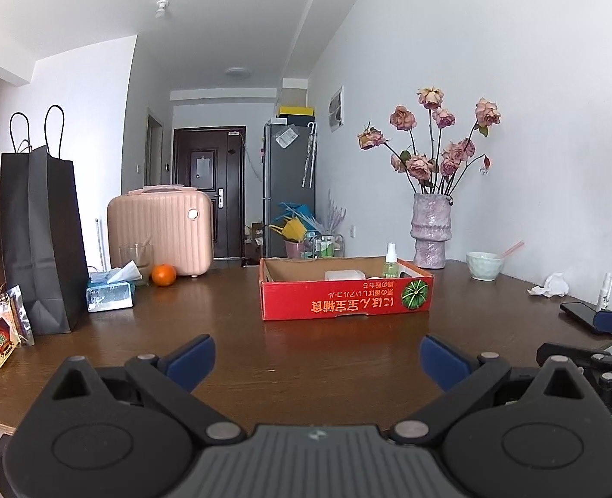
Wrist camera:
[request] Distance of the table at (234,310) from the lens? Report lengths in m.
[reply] About 0.61 metres from the camera.
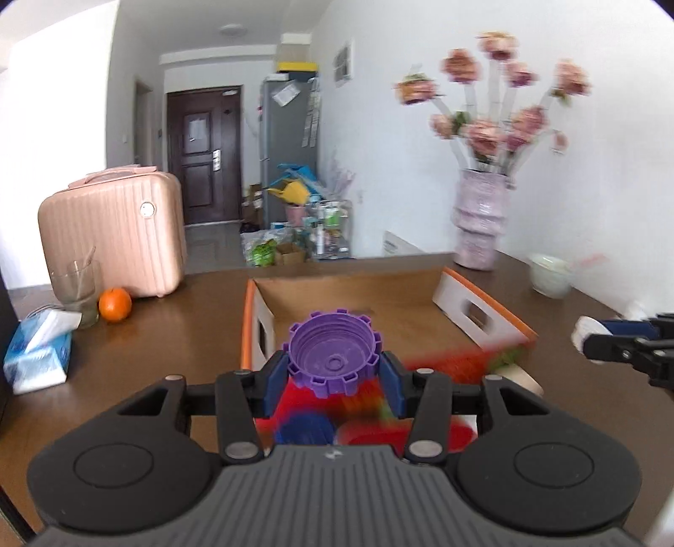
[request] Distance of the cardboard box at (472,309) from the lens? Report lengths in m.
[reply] About 0.44 metres from the camera.
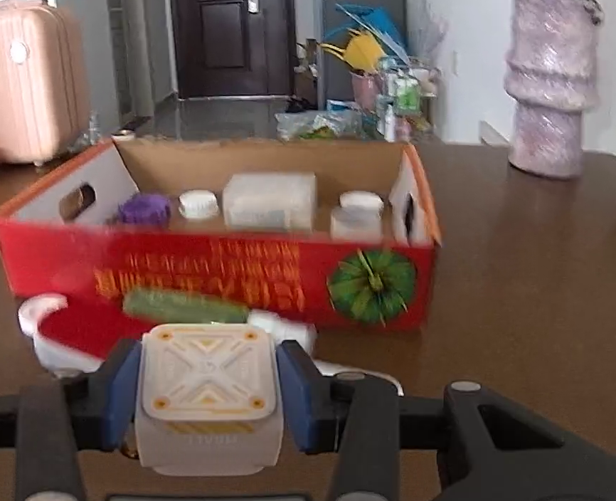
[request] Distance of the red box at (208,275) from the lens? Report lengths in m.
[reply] About 0.35 metres from the camera.
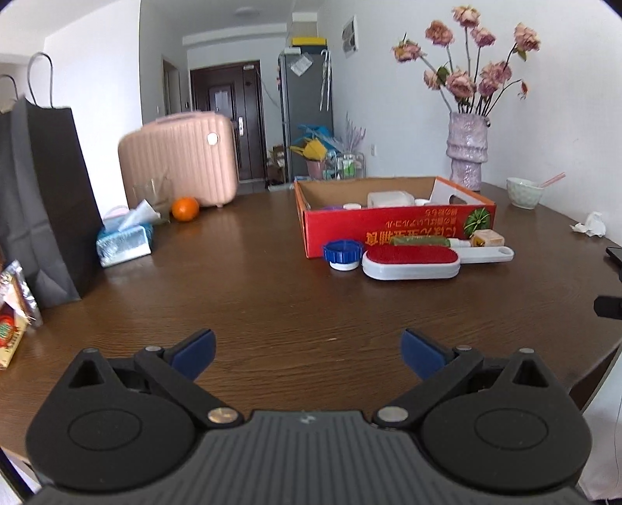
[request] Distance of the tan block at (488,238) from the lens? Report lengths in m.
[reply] About 0.38 metres from the camera.
